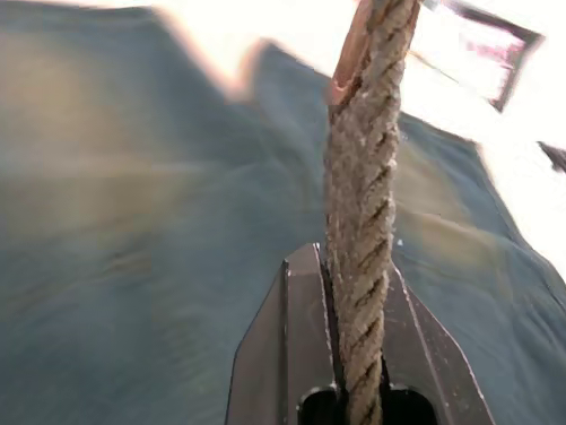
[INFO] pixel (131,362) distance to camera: 7 in
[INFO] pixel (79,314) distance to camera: 7 in
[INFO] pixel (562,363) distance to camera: 12 in
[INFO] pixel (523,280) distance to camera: 14 in
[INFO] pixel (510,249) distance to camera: 15 in
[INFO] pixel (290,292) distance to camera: 3 in
